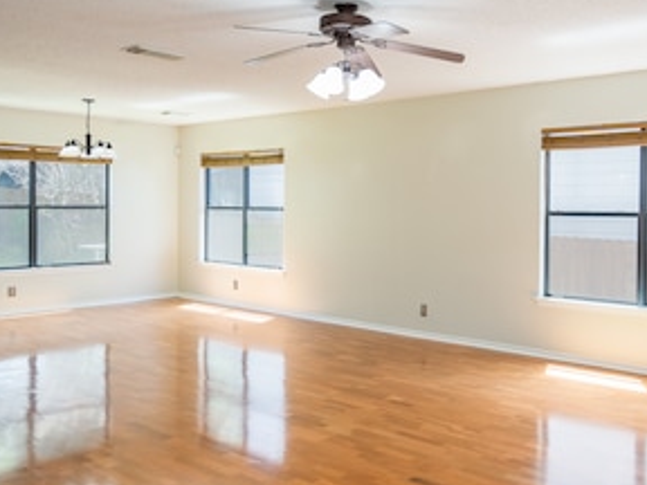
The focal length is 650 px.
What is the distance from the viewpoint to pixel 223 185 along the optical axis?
9323 millimetres

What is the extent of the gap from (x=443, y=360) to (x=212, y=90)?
11.2ft

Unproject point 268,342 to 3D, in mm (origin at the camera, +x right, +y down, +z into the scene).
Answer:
(-471, 956, 6651)

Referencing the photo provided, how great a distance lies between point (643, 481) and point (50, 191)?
7767mm

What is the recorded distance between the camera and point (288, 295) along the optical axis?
8179 mm

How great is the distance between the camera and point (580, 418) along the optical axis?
3952mm

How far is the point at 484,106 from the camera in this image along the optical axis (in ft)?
19.4

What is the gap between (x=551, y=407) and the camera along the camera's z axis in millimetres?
4197

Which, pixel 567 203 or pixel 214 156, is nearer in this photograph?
pixel 567 203

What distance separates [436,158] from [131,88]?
299 cm

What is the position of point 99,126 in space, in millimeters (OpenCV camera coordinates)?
(-2742, -1506, 9053)

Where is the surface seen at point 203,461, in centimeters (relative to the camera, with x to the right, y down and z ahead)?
(-59, 114, 370)

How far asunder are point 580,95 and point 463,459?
129 inches

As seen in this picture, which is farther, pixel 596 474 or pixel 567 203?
pixel 567 203

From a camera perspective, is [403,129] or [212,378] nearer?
[212,378]

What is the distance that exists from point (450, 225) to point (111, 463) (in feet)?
12.0

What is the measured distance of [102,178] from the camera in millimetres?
9186

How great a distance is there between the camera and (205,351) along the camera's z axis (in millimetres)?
6345

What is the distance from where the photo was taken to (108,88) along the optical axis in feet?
22.0

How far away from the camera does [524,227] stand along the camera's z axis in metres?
5.64

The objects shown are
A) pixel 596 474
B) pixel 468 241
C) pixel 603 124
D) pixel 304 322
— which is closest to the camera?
pixel 596 474

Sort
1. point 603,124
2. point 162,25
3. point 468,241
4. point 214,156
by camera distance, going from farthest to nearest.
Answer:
point 214,156, point 468,241, point 603,124, point 162,25

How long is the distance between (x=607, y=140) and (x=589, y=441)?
2.59 metres
